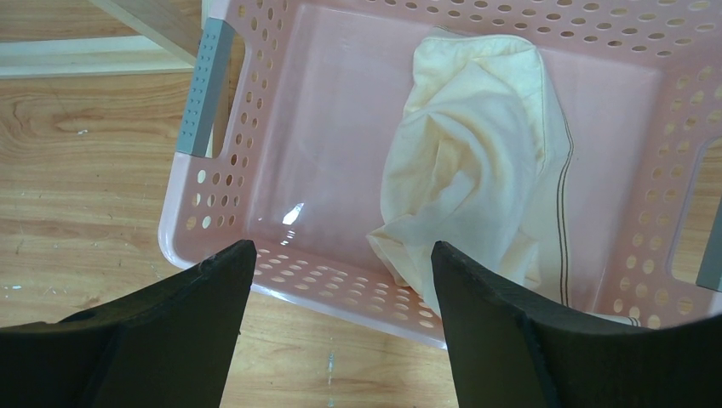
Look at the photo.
Horizontally in the image, the pink basket at x=281, y=128 is, relative to the cream underwear at x=467, y=169, to the left.
the cream underwear at x=467, y=169 is the destination; in depth from the camera, the pink basket at x=281, y=128 goes closer
